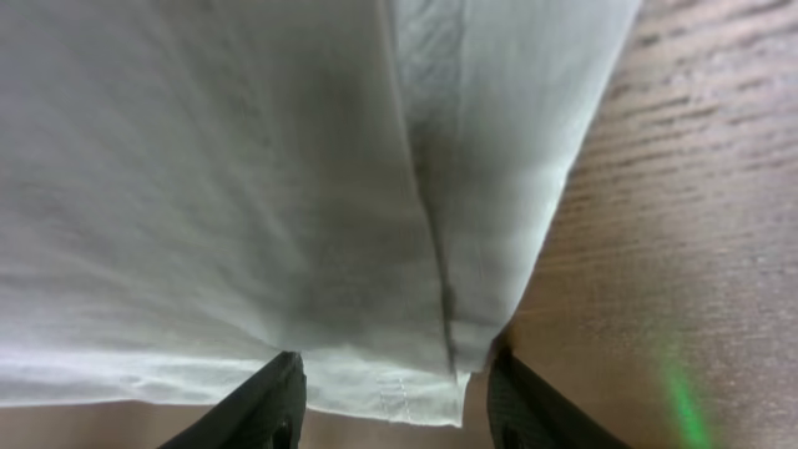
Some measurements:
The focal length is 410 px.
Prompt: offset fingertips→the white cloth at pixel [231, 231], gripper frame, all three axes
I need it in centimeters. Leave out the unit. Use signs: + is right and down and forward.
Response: (-2.6, -4.3, -1.4)

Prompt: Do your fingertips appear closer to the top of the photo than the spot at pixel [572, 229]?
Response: no

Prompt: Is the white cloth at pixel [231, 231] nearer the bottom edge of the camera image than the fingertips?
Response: no

